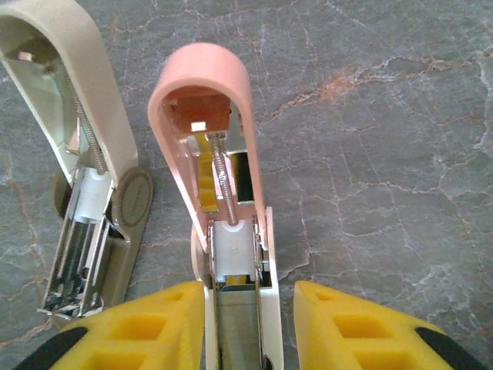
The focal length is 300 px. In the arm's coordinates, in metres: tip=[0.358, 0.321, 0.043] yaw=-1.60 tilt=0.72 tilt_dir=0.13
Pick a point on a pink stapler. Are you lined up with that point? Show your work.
Pink stapler: pixel (224, 232)
Going straight down, the gripper lands at: (252, 294)
Error right in the image ≈ -0.010 m
Error up in the image ≈ 0.020 m
Image right, in the arm's axes = (cos(yaw), sin(yaw)) = (cos(-1.60), sin(-1.60)) = (-0.029, -1.000)
Image up, in the arm's axes = (-sin(yaw), cos(yaw)) = (1.000, -0.029)
Move = error right × image right + error up × image up = -0.010 × (-0.029, -1.000) + 0.020 × (1.000, -0.029) = (0.020, 0.009) m
New position = tip + move = (0.358, 0.321) + (0.020, 0.009) = (0.378, 0.330) m
Distance to move = √(0.020² + 0.009²) = 0.022 m
Lined up (within 0.02 m)? 0.022 ≥ 0.02, so no
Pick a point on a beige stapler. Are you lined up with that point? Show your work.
Beige stapler: pixel (101, 131)
Going straight down, the gripper lands at: (252, 294)
Error right in the image ≈ -0.042 m
Error up in the image ≈ 0.048 m
Image right, in the arm's axes = (cos(yaw), sin(yaw)) = (cos(-1.60), sin(-1.60)) = (-0.029, -1.000)
Image up, in the arm's axes = (-sin(yaw), cos(yaw)) = (1.000, -0.029)
Move = error right × image right + error up × image up = -0.042 × (-0.029, -1.000) + 0.048 × (1.000, -0.029) = (0.049, 0.041) m
New position = tip + move = (0.358, 0.321) + (0.049, 0.041) = (0.407, 0.362) m
Distance to move = √(0.049² + 0.041²) = 0.064 m
Lined up (within 0.02 m)? 0.064 ≥ 0.02, so no
